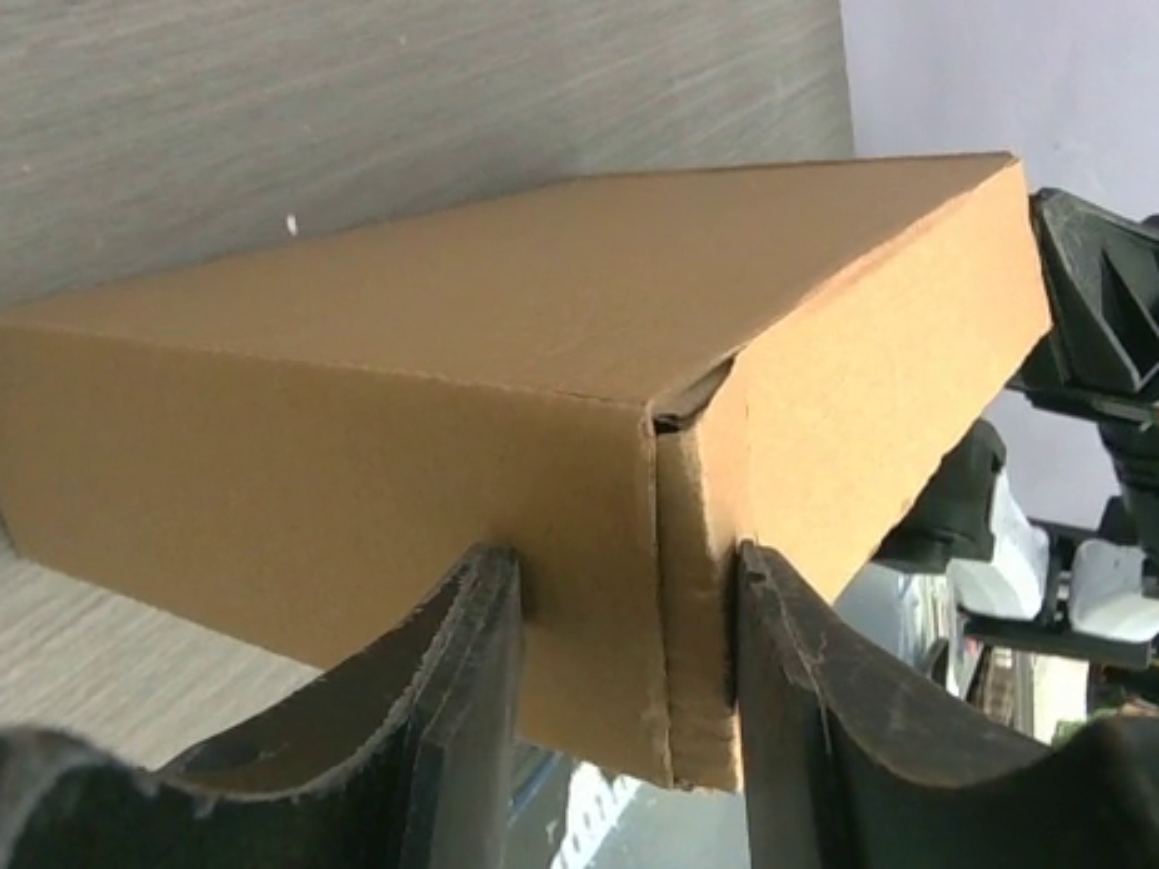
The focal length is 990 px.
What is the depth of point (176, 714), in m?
0.273
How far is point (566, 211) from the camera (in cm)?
30.1
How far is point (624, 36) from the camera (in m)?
0.447
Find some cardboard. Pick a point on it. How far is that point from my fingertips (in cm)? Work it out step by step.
Where the fingertips would meet: pixel (621, 561), depth ~ 14.9 cm
Cardboard: pixel (604, 374), depth ~ 13.3 cm
Ahead = object depth - fingertip depth = 13.3 - 14.9 = -1.6 cm
Right of the fingertips ~ -0.2 cm
Down from the fingertips ~ -2.7 cm
Total distance = sqrt(ahead**2 + right**2 + down**2) = sqrt((-1.6)**2 + (-0.2)**2 + (-2.7)**2) = 3.1 cm
